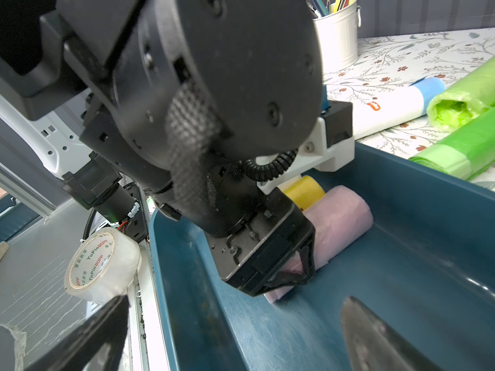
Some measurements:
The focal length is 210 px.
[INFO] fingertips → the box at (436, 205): 7.4 inches
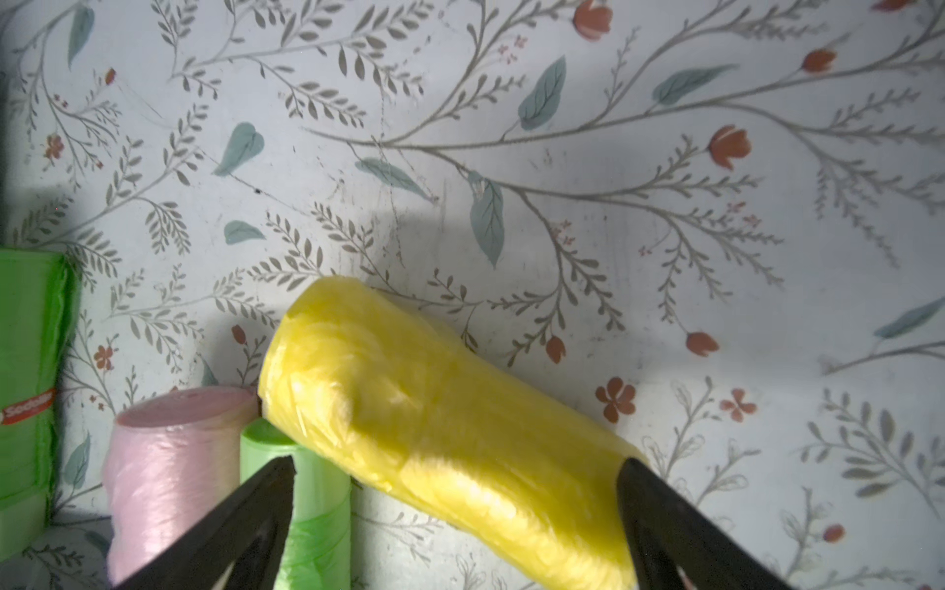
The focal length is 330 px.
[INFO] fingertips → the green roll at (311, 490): 2.6 inches
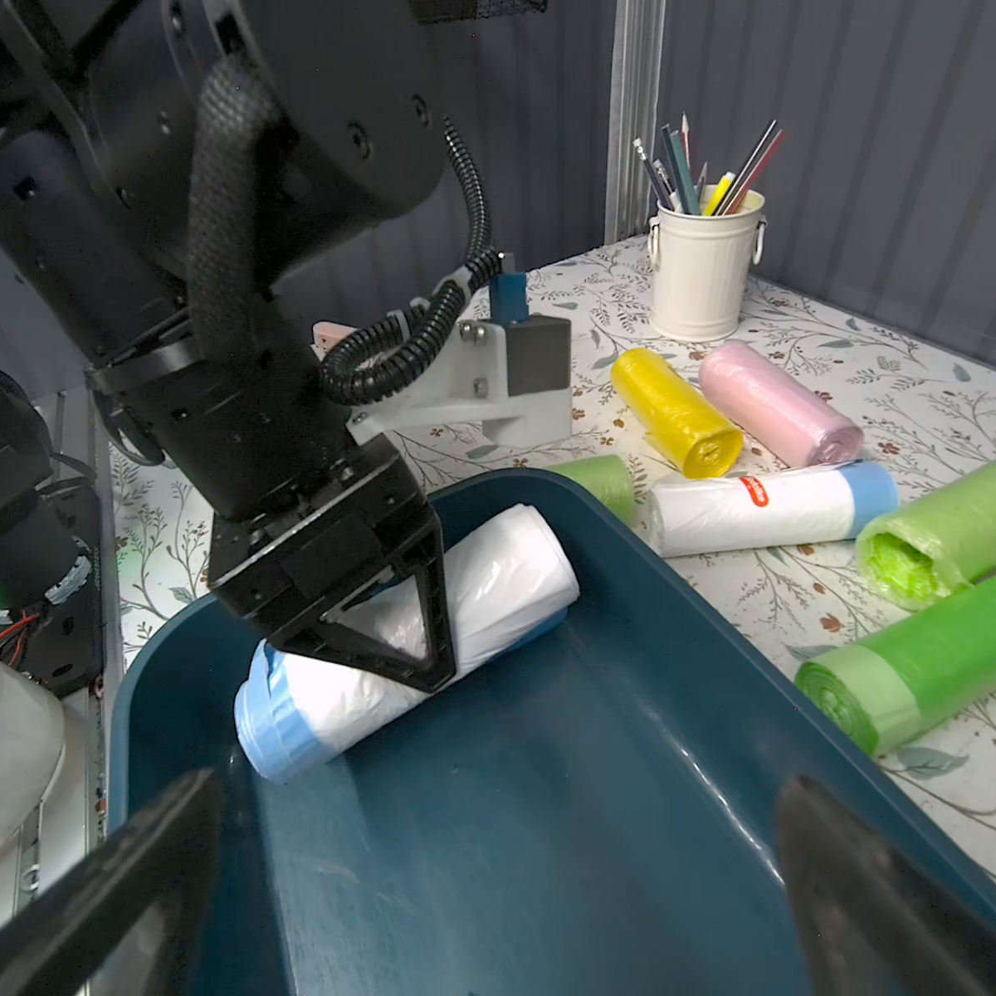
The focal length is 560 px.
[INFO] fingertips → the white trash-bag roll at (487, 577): 5.4 inches
